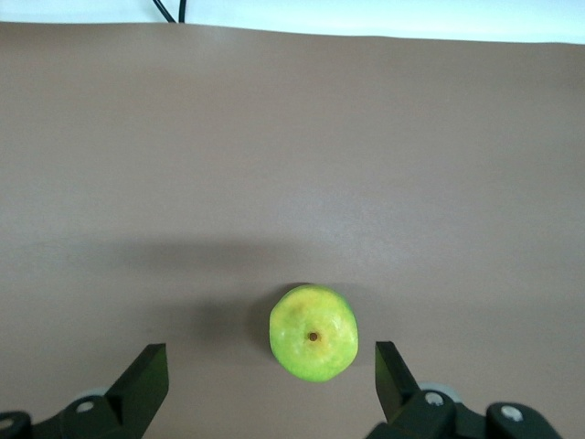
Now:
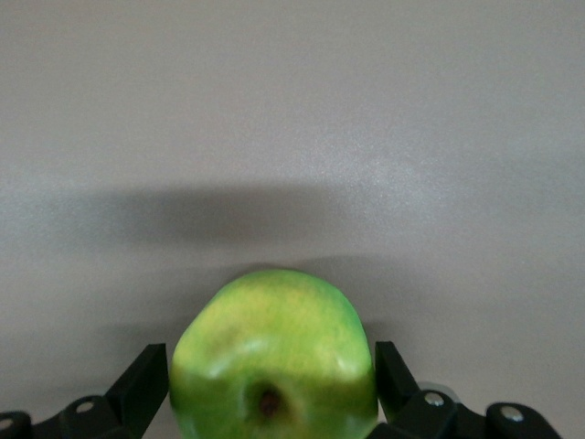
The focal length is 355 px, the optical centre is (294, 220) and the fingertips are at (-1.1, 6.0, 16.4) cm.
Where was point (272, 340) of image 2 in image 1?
[317, 309]
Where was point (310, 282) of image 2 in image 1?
[332, 289]
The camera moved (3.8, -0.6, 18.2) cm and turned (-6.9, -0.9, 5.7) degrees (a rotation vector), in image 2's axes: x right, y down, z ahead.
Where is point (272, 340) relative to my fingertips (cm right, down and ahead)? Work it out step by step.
Same point in image 1: (317, 309)
Lens distortion: small
Corrected for the turn = (317, 309) rotated by (6.9, 0.9, -5.7) degrees = (328, 262)
Shift in y = 262 - 340 = -78 px
Pixels from centre = 262 - 220 = 42 px
Depth = (focal length * move down - pixels from centre * move ahead) / shift = (355 * (-0.6) - 42 * 18.2) / (-78) = (-213 - 764.4) / (-78) = -977.4 / (-78) = 12.5 cm
Right of the camera = (x - centre x) * depth / focal length = (272 - 294) * 12.5 / 355 = -0.8 cm
Down from the camera = (y - centre y) * depth / focal length = (340 - 220) * 12.5 / 355 = 4.2 cm
Offset = (right, down, depth) - fingertips = (-0.8, 4.2, 12.5) - (-1.1, 6.0, 16.4) = (0.3, -1.8, -3.9) cm
If I closed now, would that point be between the fingertips? no
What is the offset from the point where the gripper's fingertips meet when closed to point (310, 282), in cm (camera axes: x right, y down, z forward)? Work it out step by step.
Same point in image 1: (332, 289)
Lens distortion: small
Corrected for the turn = (332, 289) rotated by (6.9, 0.9, -5.7) degrees = (341, 241)
Shift in y = 241 - 282 = -41 px
Pixels from centre = 241 - 220 = 21 px
Depth = (focal length * move down - pixels from centre * move ahead) / shift = (355 * (-0.6) - 21 * 18.2) / (-41) = (-213 - 382.2) / (-41) = -595.2 / (-41) = 14.5 cm
Right of the camera = (x - centre x) * depth / focal length = (310 - 294) * 14.5 / 355 = 0.7 cm
Down from the camera = (y - centre y) * depth / focal length = (282 - 220) * 14.5 / 355 = 2.5 cm
Offset = (right, down, depth) - fingertips = (0.7, 2.5, 14.5) - (-1.1, 6.0, 16.4) = (1.8, -3.5, -1.9) cm
If I closed now, would that point be between the fingertips? no
